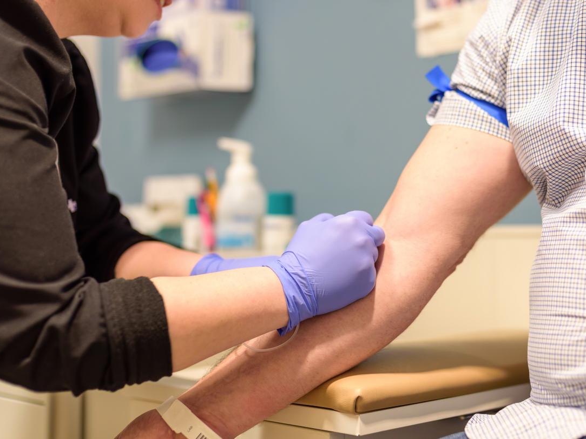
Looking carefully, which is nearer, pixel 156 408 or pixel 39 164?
pixel 39 164

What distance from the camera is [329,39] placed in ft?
5.36

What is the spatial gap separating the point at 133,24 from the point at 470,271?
2.56ft

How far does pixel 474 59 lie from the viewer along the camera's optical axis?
32.5 inches

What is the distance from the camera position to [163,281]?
0.63 m

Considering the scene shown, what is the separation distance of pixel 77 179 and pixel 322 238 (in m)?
0.46

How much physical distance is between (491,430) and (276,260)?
0.30 meters

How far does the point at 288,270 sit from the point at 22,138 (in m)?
0.29

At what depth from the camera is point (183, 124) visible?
201 cm

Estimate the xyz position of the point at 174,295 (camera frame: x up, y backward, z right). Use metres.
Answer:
(-0.07, -0.61, -0.11)

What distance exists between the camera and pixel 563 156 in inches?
27.3

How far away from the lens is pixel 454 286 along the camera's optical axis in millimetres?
1301

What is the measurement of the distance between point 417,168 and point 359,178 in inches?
28.8

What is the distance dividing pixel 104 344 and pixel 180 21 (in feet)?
4.65

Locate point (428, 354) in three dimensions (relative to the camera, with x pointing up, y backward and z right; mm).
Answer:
(-172, -820, 171)

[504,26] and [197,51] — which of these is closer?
[504,26]

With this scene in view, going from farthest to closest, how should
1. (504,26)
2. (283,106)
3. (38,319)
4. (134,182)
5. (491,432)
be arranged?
1. (134,182)
2. (283,106)
3. (504,26)
4. (491,432)
5. (38,319)

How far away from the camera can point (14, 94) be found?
0.59 metres

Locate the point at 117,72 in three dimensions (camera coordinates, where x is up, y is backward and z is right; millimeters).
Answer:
(509, -2242, -609)

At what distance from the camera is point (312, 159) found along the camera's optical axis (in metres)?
1.68

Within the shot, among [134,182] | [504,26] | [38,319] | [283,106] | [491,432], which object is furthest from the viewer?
[134,182]

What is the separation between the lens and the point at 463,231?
2.67 feet
